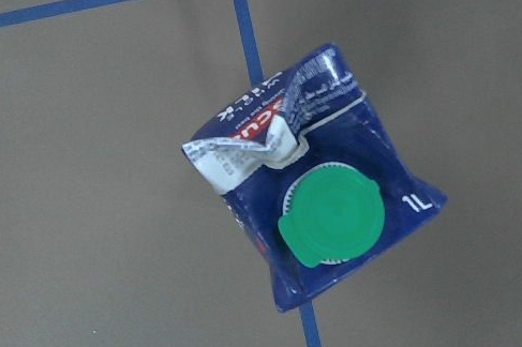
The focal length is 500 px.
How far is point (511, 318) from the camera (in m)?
0.355
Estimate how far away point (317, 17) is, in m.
0.364
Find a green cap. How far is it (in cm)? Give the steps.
Pixel: (332, 222)
Edges: (278, 225), (381, 202)
Span in pixels = √((381 − 278)² + (225 − 202)²) = 106 px
Actual span ≈ 3.5 cm
Distance from the camera = focal length × actual span / span in pixels = 500 × 3.5 / 106 = 16.5 cm
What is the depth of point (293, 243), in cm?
16.2
